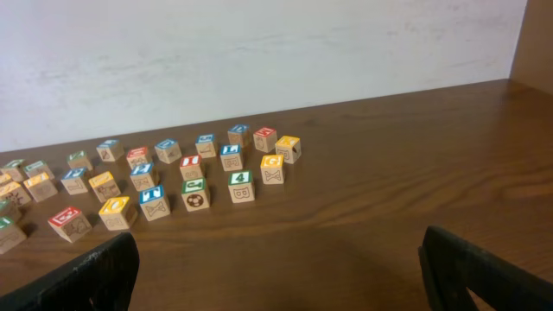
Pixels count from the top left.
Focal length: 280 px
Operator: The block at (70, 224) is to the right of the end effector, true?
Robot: no
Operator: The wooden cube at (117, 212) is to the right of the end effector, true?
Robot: no
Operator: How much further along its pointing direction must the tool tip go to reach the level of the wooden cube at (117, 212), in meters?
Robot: 0.208
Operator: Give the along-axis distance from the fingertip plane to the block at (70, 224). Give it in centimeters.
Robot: 20.0
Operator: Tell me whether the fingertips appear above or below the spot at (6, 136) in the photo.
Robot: below
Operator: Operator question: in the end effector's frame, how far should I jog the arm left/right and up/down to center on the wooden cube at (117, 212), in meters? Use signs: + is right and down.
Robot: -0.192, 0.136
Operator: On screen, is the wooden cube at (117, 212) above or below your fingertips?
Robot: above
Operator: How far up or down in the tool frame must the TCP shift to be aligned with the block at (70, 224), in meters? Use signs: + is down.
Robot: 0.148
